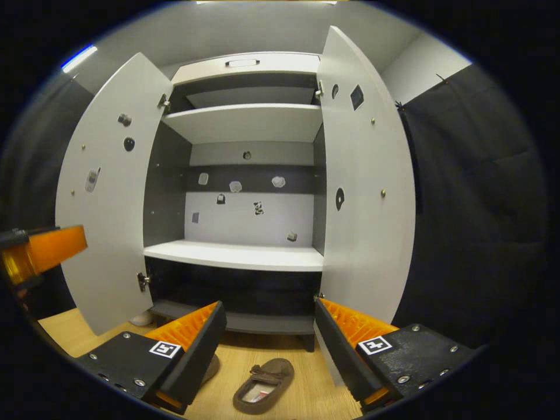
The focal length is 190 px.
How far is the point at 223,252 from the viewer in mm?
489

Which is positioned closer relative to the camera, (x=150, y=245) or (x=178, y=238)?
(x=150, y=245)

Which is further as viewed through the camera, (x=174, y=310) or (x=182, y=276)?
(x=182, y=276)

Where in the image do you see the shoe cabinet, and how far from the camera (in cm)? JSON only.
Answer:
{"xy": [237, 255], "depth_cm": 46.4}

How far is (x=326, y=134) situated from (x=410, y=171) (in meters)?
0.296

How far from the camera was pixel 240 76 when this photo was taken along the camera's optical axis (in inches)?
16.54

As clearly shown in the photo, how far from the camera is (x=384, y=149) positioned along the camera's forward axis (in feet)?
0.529

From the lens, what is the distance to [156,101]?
340 millimetres

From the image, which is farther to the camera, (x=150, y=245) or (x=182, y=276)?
(x=182, y=276)

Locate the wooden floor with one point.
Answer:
(312, 391)

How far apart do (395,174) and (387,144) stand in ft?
0.126

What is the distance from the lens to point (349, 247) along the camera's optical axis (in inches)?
10.23

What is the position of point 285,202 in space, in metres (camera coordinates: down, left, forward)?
(-0.034, -0.021, 0.700)

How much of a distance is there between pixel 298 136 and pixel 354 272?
591 millimetres

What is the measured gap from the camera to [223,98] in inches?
21.59

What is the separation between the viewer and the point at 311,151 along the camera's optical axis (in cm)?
71.4

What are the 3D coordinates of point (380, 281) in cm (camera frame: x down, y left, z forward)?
(8.3, -10.7, 16.0)

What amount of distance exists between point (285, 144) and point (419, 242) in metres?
0.799

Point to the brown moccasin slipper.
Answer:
(264, 378)

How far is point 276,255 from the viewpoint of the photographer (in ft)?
1.633
